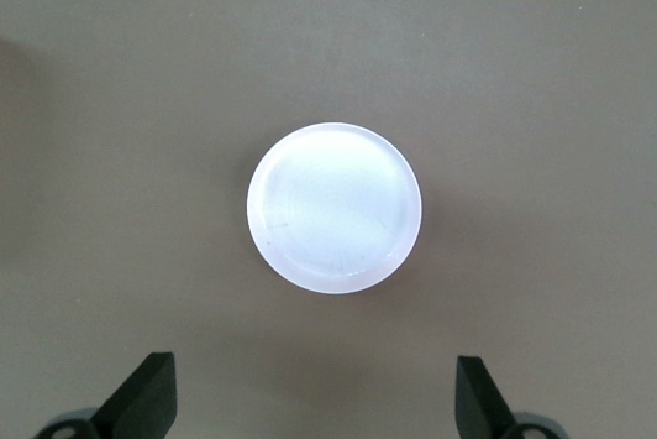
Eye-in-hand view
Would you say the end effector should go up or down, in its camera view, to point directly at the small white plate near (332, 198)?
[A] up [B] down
[A] up

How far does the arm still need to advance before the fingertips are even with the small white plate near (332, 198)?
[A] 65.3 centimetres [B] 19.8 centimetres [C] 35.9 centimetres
[C] 35.9 centimetres

